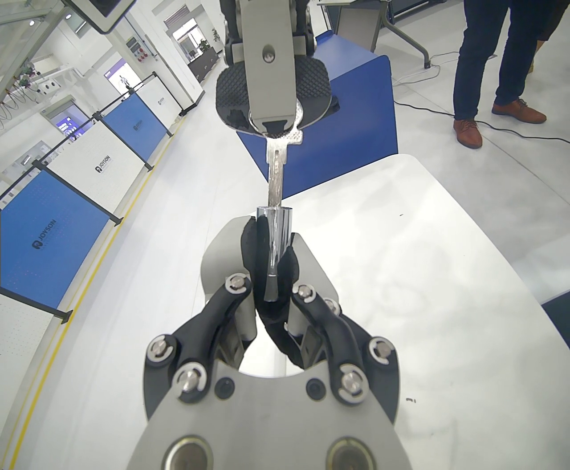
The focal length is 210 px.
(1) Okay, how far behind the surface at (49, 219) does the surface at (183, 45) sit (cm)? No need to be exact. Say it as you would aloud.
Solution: Three hundred five centimetres
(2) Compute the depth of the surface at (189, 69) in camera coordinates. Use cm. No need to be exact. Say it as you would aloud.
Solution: Five hundred fifty-seven centimetres
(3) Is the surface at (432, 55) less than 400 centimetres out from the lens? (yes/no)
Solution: Yes
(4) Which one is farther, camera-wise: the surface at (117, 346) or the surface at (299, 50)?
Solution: The surface at (117, 346)
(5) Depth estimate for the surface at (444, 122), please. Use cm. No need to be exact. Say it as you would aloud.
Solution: One hundred thirty-eight centimetres
